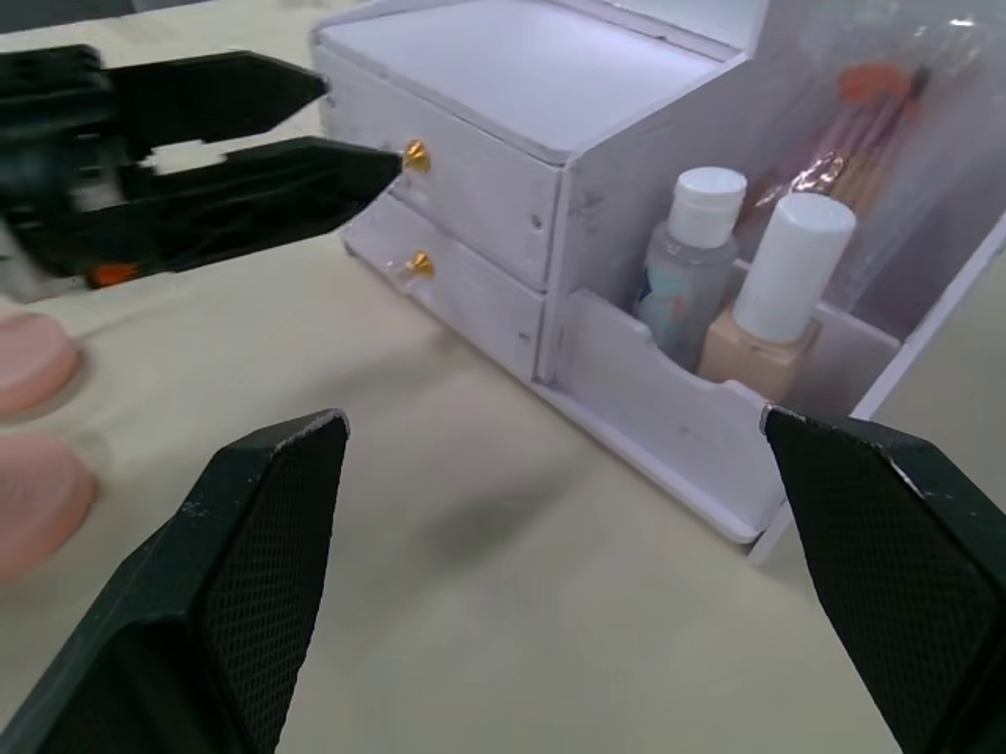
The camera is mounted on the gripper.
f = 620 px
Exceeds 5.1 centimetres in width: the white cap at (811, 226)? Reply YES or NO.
NO.
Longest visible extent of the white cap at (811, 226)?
I'd say 4.9 centimetres.
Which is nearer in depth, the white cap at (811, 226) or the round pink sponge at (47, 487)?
The white cap is nearer the lens.
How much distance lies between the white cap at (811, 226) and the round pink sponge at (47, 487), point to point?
I get 28.7 centimetres.
